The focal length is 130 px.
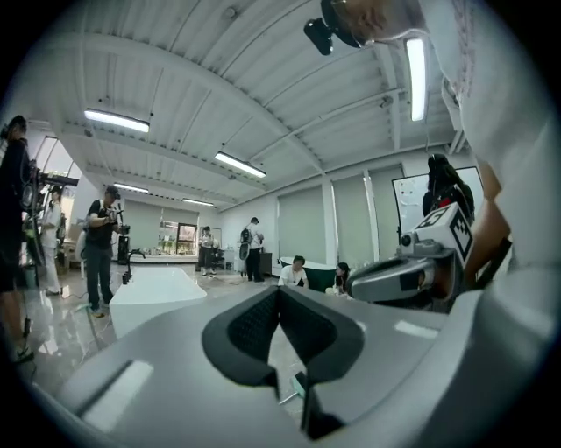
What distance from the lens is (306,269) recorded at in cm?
239.5

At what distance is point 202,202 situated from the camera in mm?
4661

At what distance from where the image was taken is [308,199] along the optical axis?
138.14 inches

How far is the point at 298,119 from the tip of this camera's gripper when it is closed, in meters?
2.394

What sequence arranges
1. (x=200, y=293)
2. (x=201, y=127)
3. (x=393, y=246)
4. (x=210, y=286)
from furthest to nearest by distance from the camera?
(x=210, y=286)
(x=393, y=246)
(x=201, y=127)
(x=200, y=293)

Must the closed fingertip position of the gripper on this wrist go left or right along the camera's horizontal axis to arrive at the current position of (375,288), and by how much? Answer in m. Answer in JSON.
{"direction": "right", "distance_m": 0.094}

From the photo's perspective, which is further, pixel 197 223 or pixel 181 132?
pixel 197 223

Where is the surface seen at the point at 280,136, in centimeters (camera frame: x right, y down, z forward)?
(2.4, -143.7, 192.0)

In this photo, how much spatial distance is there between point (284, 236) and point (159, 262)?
5257 millimetres

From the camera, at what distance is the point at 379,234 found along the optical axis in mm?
2303

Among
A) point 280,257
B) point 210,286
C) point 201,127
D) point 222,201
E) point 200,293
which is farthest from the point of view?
point 222,201

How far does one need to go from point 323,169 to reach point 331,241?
1670 mm

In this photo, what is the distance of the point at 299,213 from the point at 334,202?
39.90 inches

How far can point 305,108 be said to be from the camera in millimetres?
1551

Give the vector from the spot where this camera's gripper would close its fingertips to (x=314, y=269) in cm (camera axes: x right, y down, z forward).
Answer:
(63.2, 75.4, 222.8)

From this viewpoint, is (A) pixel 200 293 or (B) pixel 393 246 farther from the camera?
(B) pixel 393 246

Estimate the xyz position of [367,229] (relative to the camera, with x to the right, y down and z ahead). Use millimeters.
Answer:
(1841, 91, 2480)

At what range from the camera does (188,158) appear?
236.9 centimetres

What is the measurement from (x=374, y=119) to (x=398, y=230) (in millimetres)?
1822

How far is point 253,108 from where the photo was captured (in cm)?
138.0

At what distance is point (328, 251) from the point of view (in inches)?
111.90

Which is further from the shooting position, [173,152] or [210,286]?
[210,286]

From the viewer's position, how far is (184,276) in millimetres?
1397

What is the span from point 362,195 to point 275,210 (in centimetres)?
243.7

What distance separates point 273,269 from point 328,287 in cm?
190.3

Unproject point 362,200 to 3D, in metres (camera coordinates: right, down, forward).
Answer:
(1.803, -0.536, 2.594)

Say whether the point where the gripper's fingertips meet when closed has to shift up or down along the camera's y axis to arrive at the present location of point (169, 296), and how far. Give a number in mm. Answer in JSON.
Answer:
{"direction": "down", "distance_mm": 489}
